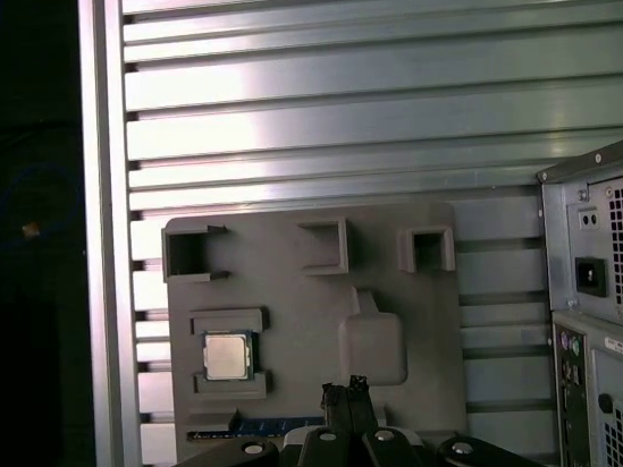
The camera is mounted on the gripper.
How far from the camera would you say point (x=33, y=256) is? Give it in m.
=> 1.275
Along the viewing direction, how far away is point (x=314, y=91)? Give it in m.
=> 0.346
Please report the distance between the lens and point (x=221, y=362). Give it in m.
=> 0.329
